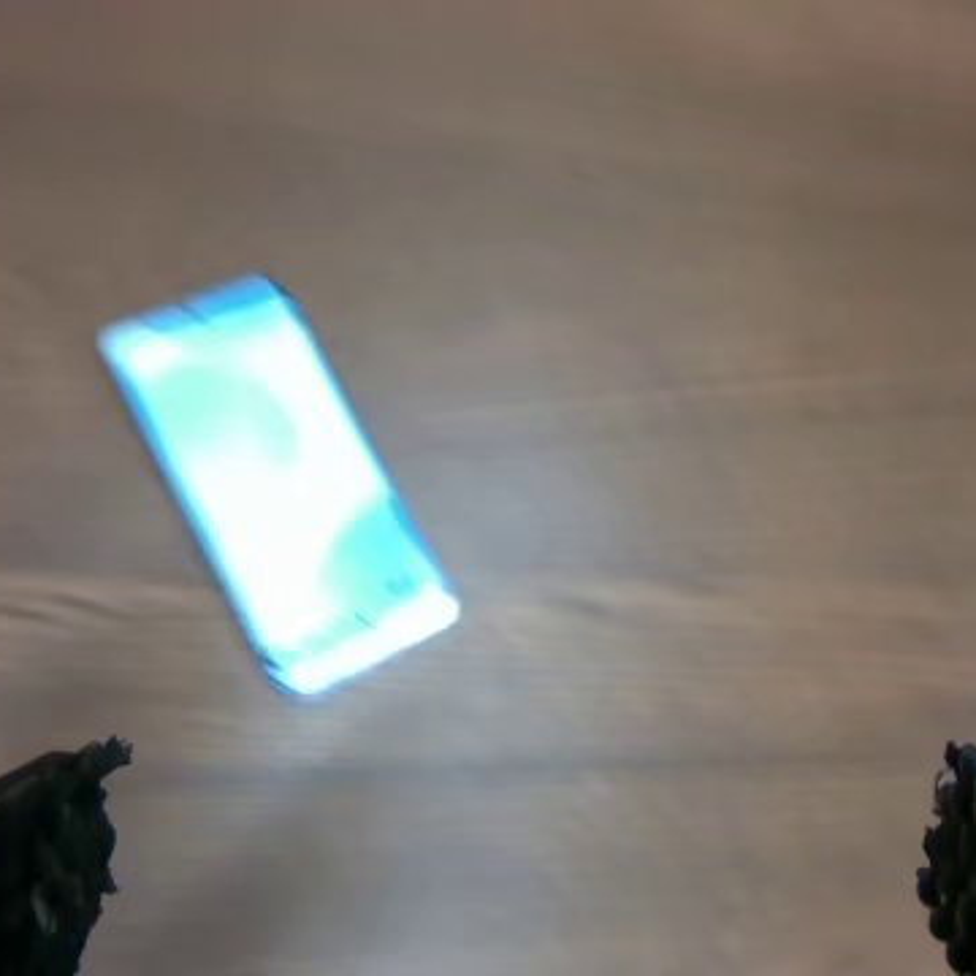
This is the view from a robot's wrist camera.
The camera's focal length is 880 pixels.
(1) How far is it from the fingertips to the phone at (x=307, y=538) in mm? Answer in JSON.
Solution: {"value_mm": 268}
